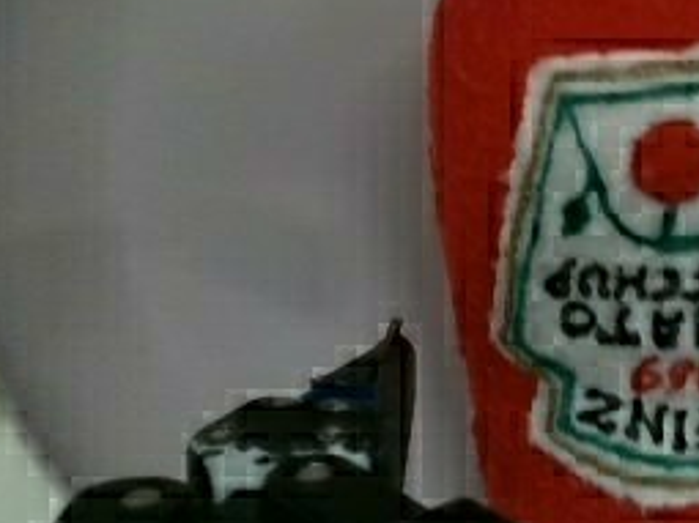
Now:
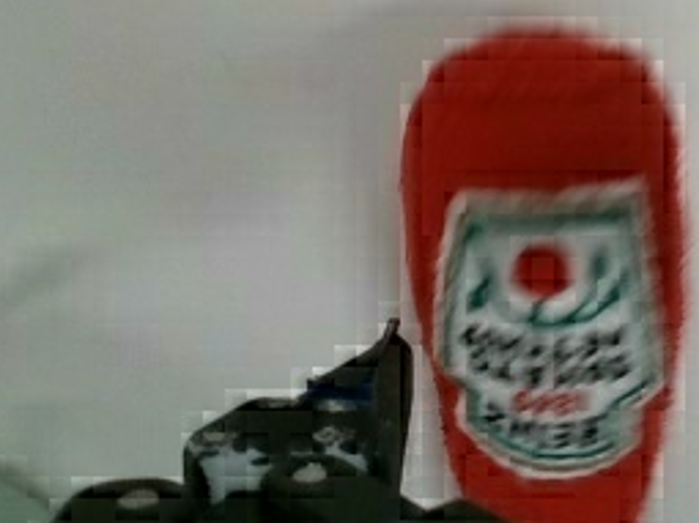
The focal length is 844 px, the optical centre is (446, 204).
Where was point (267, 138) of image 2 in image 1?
out of view
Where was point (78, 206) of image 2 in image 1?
out of view
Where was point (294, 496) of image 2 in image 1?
on the gripper
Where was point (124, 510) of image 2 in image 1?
on the gripper
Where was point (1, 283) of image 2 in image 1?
out of view
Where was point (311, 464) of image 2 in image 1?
on the gripper
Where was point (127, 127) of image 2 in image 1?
out of view
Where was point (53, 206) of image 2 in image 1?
out of view
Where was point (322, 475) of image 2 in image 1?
on the gripper
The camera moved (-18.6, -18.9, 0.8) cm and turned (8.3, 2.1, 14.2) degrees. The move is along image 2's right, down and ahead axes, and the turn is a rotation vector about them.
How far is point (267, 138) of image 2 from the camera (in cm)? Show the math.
Match in image 1: out of view, so can't triangulate
Estimated depth ≈ 22.8 cm
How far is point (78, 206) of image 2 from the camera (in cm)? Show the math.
Match in image 1: out of view, so can't triangulate
Estimated depth ≈ 22.7 cm
